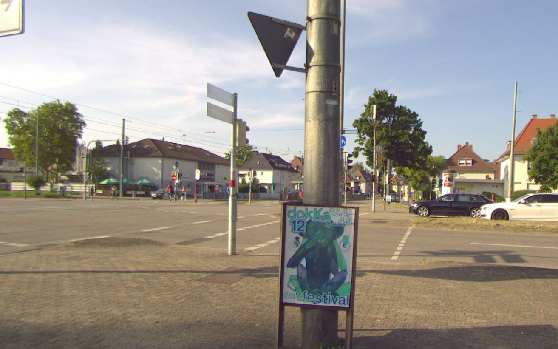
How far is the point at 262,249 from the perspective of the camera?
387 inches

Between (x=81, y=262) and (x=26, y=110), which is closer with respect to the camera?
(x=81, y=262)

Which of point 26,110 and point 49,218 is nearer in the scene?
point 49,218

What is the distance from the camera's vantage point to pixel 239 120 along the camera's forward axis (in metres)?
9.36

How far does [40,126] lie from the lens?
69.0m

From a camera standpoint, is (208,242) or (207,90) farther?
(208,242)

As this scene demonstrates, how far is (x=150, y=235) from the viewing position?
39.2 ft

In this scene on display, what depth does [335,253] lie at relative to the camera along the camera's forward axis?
361 centimetres

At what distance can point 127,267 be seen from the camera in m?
7.20

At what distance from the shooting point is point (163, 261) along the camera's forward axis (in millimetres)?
7842

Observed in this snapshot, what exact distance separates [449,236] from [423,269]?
18.2 ft

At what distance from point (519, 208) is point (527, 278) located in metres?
14.4

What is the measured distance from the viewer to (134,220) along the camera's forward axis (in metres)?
15.8

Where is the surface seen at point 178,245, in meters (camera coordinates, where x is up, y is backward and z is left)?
(-1.63, -10.25, 2.37)

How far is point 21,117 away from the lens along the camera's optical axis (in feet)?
232

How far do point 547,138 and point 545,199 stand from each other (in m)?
23.5

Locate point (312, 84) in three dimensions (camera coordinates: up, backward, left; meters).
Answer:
(0.77, -3.74, -0.31)

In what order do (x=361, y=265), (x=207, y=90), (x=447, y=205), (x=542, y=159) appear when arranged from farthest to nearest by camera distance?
(x=542, y=159)
(x=447, y=205)
(x=207, y=90)
(x=361, y=265)

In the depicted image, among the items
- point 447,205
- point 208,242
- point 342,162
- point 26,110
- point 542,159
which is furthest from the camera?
point 26,110

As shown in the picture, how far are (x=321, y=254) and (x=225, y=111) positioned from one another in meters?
5.81

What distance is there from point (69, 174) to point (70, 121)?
570 inches

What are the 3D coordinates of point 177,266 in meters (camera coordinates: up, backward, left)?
(-1.54, -7.42, 1.74)

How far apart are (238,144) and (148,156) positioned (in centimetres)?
6731
